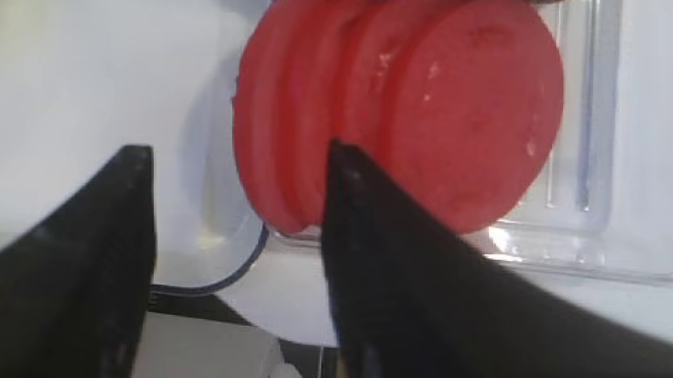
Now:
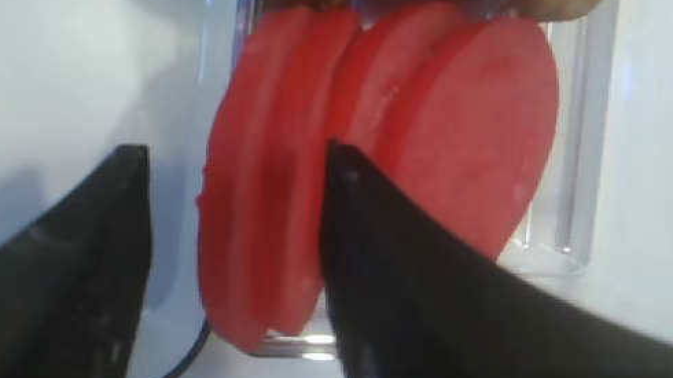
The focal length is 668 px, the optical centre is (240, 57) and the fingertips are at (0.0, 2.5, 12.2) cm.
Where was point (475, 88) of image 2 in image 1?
[469, 51]
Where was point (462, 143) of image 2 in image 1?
[461, 95]
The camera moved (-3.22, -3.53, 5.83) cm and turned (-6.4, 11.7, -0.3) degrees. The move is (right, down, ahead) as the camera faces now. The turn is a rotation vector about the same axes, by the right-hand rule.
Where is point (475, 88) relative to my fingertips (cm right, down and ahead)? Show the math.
In image 1: (469, 51)
Lens distortion: small
With the camera's turn undone = (469, 51) rotated by (6.4, -11.7, 0.3) degrees = (326, -21)
Shift in x = 326 - 475 = -149 px
Pixels from centre = 326 - 240 = 86 px
Depth = (focal length · move right - pixels from centre · move ahead) / shift = (668 · (-3.22) - 86 · 5.83) / (-149) = (-2150.96 - 501.38) / (-149) = -2652.34 / (-149) = 17.8 cm
Right of the camera = (x - centre x) · depth / focal length = (475 - 240) · 17.8 / 668 = 6.3 cm
Down from the camera = (y - centre y) · depth / focal length = (88 - 57) · 17.8 / 668 = 0.8 cm
Offset = (right, down, depth) - fingertips = (6.3, 0.8, 17.8) - (0.0, 2.5, 12.2) = (6.3, -1.7, 5.6) cm
Between the fingers? no
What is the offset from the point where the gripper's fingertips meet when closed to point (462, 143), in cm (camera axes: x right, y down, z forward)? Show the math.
In image 1: (461, 95)
Lens distortion: small
With the camera's turn undone = (461, 95) rotated by (6.4, -11.7, 0.3) degrees = (317, 21)
Shift in x = 317 - 462 = -145 px
Pixels from centre = 317 - 240 = 77 px
Depth = (focal length · move right - pixels from centre · move ahead) / shift = (668 · (-3.22) - 77 · 5.83) / (-145) = (-2150.96 - 448.91) / (-145) = -2599.87 / (-145) = 17.9 cm
Right of the camera = (x - centre x) · depth / focal length = (462 - 240) · 17.9 / 668 = 5.9 cm
Down from the camera = (y - centre y) · depth / focal length = (143 - 57) · 17.9 / 668 = 2.3 cm
Offset = (right, down, depth) - fingertips = (5.9, 2.3, 17.9) - (0.0, 2.5, 12.2) = (5.9, -0.2, 5.7) cm
Between the fingers? no
